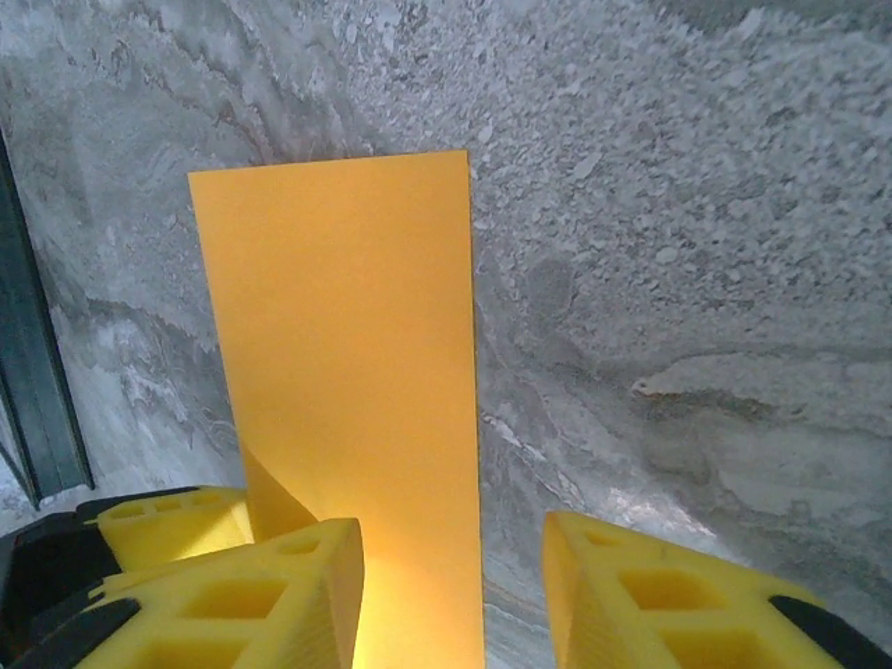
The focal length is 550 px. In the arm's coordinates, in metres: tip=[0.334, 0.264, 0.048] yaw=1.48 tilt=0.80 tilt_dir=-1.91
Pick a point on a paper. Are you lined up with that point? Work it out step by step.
Paper: at (350, 350)
Where the gripper would land if lowered vertically: (555, 474)
Gap right in the picture ≈ -0.063 m
Gap up in the picture ≈ 0.016 m
Picture right, in the arm's axes = (cos(yaw), sin(yaw)) = (cos(1.48), sin(1.48)) = (0.091, 0.996)
Picture up, in the arm's axes = (-sin(yaw), cos(yaw)) = (-0.996, 0.091)
Move = gap right · picture right + gap up · picture up = -0.063 · (0.091, 0.996) + 0.016 · (-0.996, 0.091) = (-0.022, -0.061) m
Goal = tip + move = (0.334, 0.264) + (-0.022, -0.061) = (0.312, 0.203) m
Length of the move = √((-0.022)² + (-0.061)²) = 0.065 m
Lined up (within 0.02 m)? 0.065 ≥ 0.02, so no
